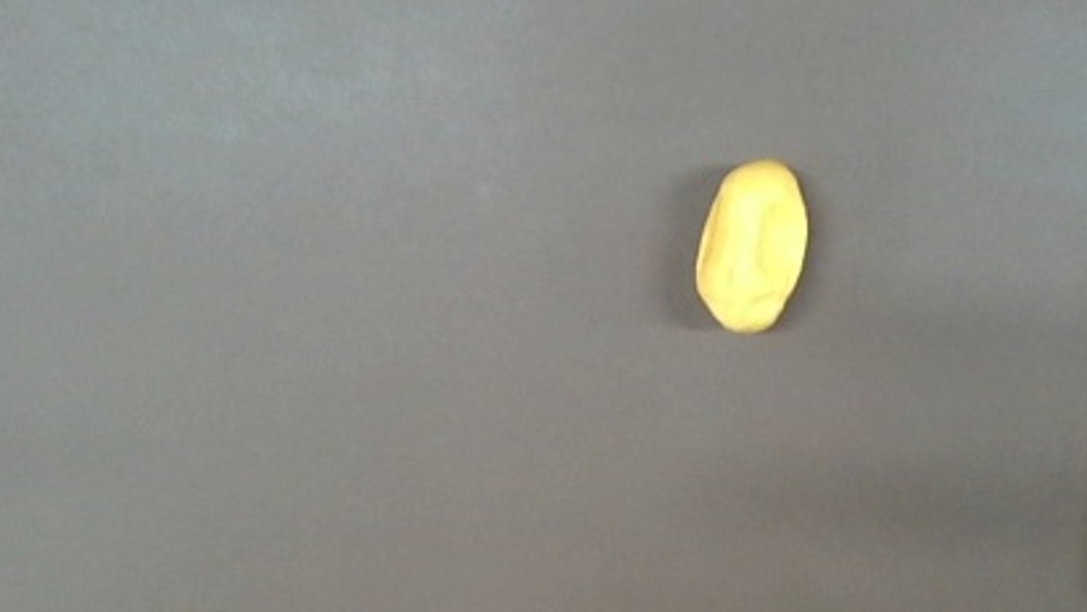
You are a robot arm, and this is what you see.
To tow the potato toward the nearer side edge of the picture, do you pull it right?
Yes.
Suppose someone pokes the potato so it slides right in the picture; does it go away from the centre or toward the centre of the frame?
Away from the centre.
